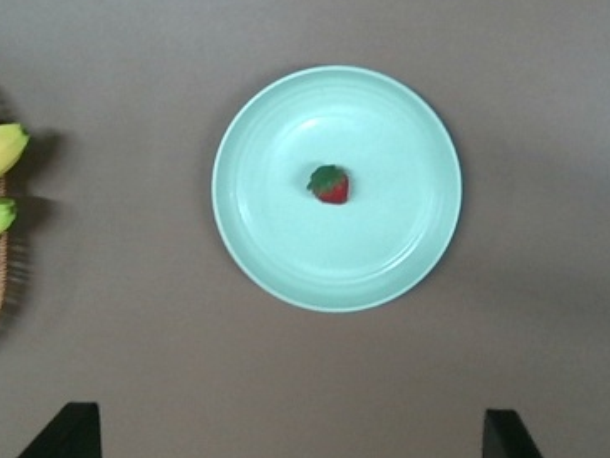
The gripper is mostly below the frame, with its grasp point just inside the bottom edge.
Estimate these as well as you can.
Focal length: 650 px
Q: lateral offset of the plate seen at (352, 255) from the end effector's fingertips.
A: Right by 2.5cm
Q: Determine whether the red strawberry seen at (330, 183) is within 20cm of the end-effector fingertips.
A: No
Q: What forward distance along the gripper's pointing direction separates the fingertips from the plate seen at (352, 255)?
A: ~37.9cm
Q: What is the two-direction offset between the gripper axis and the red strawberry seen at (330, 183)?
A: Right by 0.7cm and up by 4.4cm
